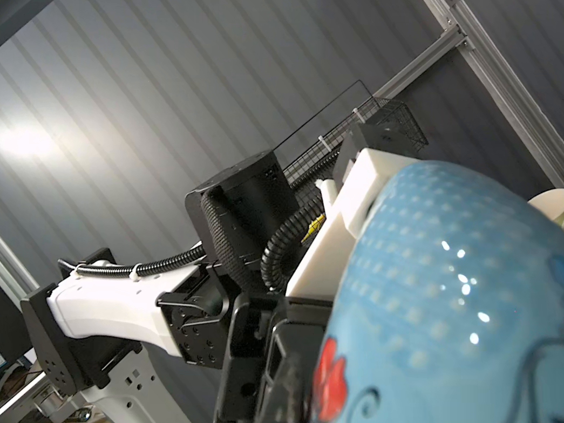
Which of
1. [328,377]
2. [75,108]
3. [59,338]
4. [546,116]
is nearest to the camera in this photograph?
[328,377]

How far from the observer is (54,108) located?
0.781 meters

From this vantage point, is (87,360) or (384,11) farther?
(384,11)

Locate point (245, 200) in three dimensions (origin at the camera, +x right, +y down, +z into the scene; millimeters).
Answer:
(-21, -7, 224)

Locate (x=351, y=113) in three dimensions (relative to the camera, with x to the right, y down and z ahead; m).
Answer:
(0.148, -0.195, 0.734)

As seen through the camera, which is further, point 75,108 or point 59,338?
point 75,108

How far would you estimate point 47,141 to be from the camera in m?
0.792

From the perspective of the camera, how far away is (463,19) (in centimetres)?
66.8

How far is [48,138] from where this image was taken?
0.791 meters

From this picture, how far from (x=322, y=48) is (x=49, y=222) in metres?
0.658

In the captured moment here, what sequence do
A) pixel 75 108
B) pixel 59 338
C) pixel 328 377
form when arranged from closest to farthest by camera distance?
pixel 328 377 < pixel 59 338 < pixel 75 108

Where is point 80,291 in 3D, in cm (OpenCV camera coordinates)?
(-19.4, 7.0, 39.2)

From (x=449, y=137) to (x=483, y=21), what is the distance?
8.91 inches

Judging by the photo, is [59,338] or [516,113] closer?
[59,338]

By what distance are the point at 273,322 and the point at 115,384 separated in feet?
1.204

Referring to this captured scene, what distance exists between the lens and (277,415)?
0.075m

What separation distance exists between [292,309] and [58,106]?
80.2 cm

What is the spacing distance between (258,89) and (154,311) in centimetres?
53.9

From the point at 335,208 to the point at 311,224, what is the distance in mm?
41

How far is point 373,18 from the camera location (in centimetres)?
71.0

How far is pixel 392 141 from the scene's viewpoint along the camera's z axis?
148 millimetres

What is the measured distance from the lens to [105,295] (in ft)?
1.198

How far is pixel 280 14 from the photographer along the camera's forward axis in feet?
2.368
